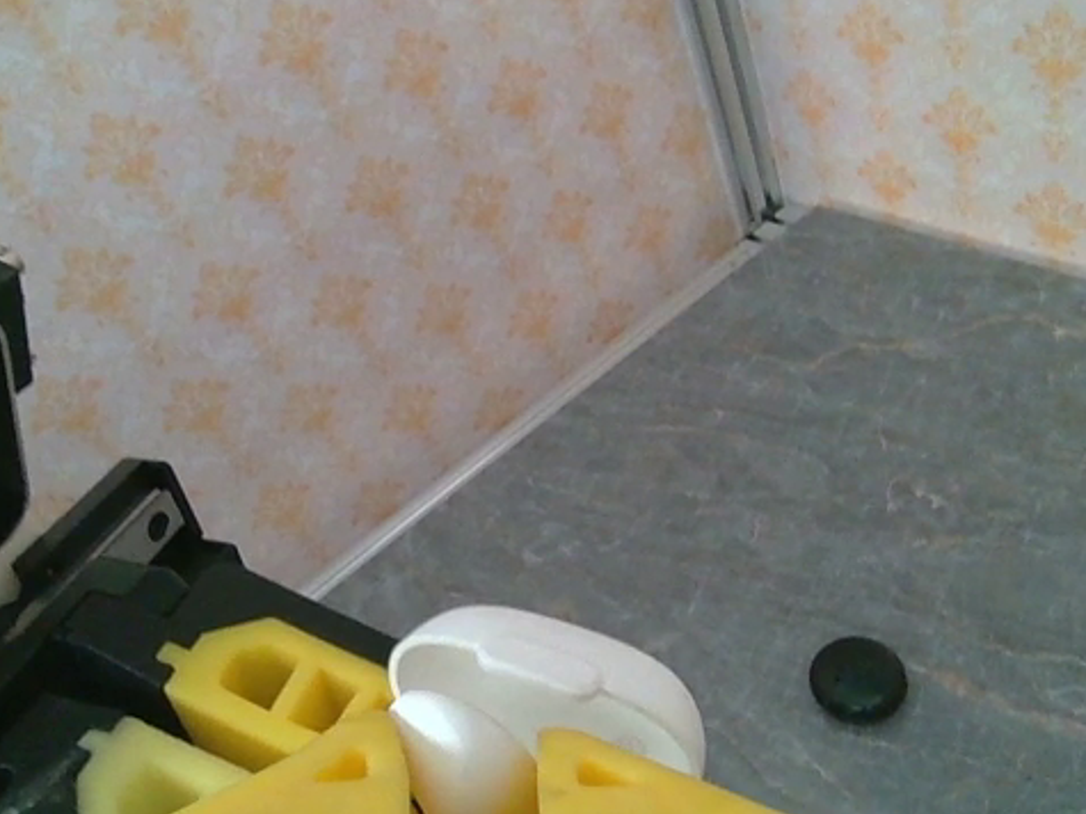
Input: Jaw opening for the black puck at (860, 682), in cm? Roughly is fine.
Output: 5 cm
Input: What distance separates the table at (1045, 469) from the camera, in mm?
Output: 538 mm
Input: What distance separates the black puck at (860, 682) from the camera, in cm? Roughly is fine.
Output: 48 cm
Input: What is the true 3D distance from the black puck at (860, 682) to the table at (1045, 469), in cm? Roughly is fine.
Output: 19 cm
